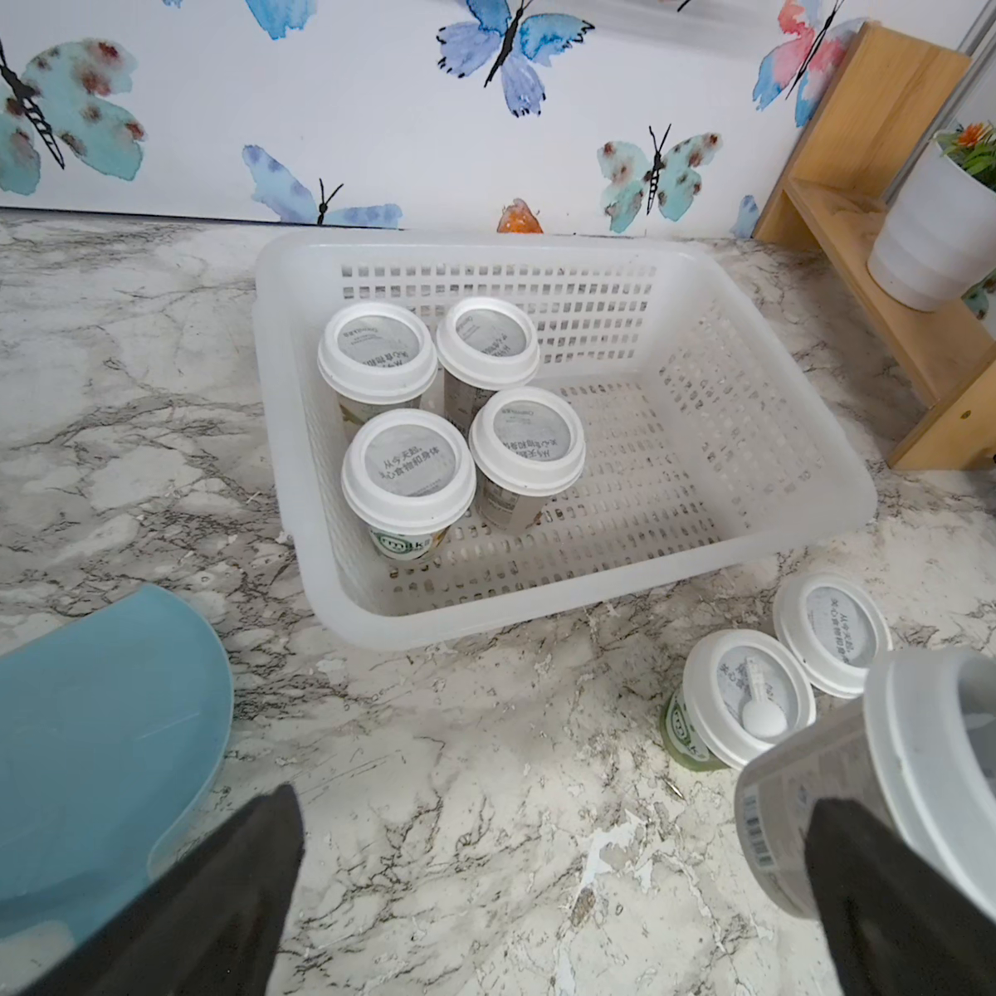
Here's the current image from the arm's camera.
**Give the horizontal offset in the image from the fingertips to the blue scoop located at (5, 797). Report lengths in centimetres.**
For the blue scoop located at (5, 797): 24.3 centimetres to the left.

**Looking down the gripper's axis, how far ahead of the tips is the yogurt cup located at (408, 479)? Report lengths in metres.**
Roughly 0.205 metres.

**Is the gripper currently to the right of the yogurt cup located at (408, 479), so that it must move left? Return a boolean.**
true

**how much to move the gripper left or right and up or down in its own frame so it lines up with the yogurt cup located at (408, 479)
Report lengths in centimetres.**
The in-plane displacement from the gripper axis to the yogurt cup located at (408, 479) amounts to 7.5 centimetres to the left and 3.2 centimetres down.

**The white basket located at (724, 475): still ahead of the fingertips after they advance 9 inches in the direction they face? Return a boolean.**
true

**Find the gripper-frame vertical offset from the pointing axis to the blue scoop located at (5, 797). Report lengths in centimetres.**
The up/down move of the end effector in its own frame that lines it up with the blue scoop located at (5, 797) is 13.1 centimetres down.

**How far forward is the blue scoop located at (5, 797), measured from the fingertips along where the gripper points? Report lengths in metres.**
Close to 0.104 metres.

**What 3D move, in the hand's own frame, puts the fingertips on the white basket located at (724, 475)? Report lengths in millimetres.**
In the end effector's own frame, reaching the white basket located at (724, 475) takes a move of 135 millimetres to the right, 89 millimetres down and 340 millimetres forward.

